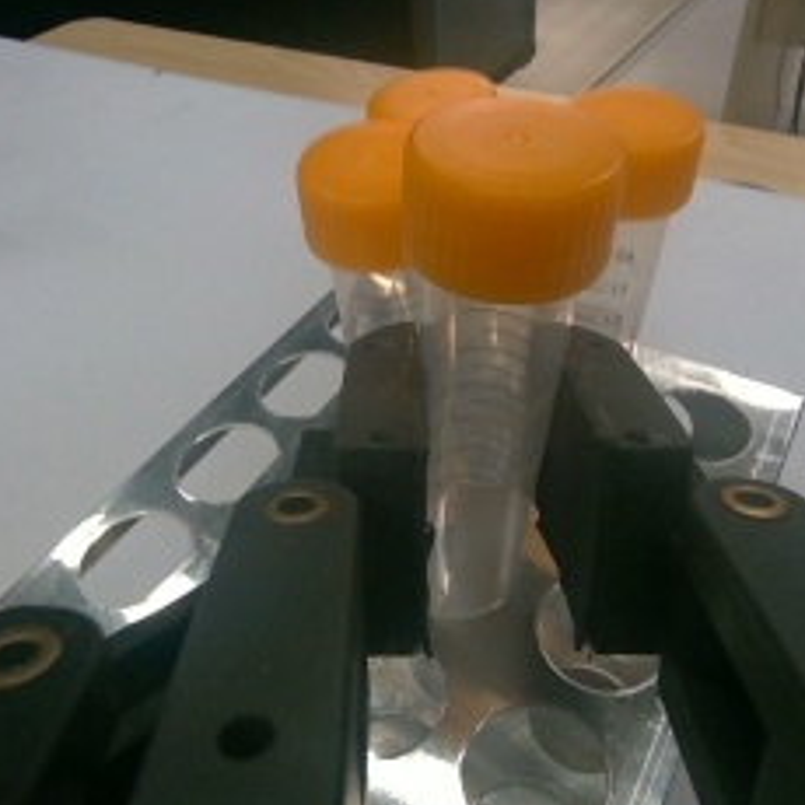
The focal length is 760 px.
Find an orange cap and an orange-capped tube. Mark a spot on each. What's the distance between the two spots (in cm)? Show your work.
Orange cap: pixel (652, 117), depth ≈ 10.8 cm
Orange-capped tube: pixel (502, 337), depth ≈ 7.5 cm
Offset across the image ≈ 4.2 cm
Depth offset = 10.8 - 7.5 = 3.3 cm
Distance = √(offset across the image² + depth offset²) = √(4.2² + 3.3²) = 5.3 cm
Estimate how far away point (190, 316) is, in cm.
29.1
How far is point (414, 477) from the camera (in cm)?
7.7
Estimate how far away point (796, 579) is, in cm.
6.3
